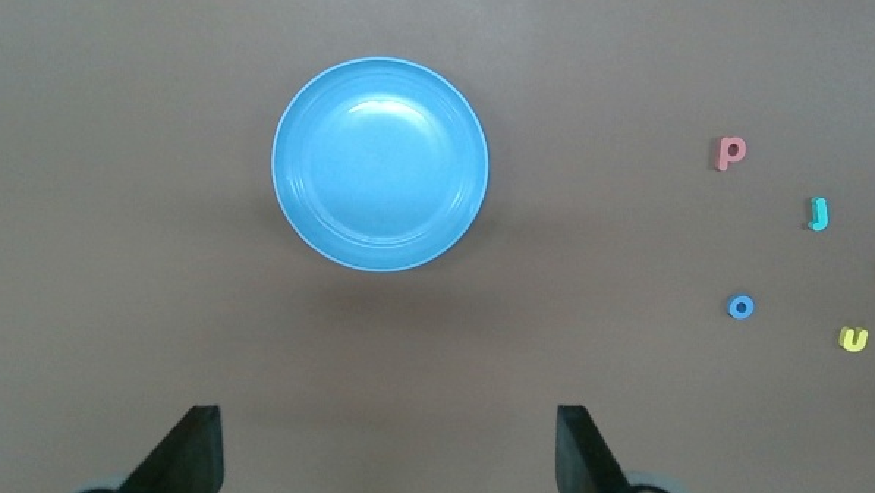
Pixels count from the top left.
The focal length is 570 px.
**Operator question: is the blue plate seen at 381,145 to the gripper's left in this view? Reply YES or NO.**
YES

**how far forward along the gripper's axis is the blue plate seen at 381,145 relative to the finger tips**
about 379 millimetres

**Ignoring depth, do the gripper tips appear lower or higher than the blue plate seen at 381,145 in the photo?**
lower

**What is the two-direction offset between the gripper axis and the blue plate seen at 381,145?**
left: 33 millimetres, up: 83 millimetres

